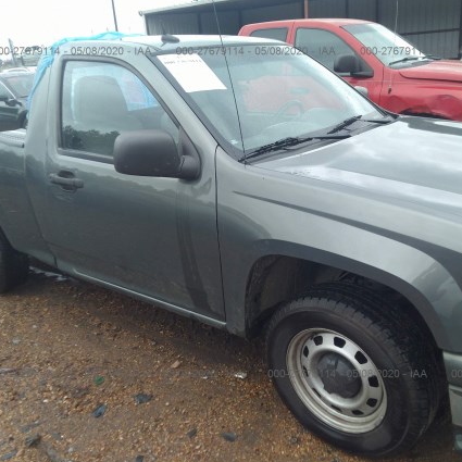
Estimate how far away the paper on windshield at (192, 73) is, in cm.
262.3
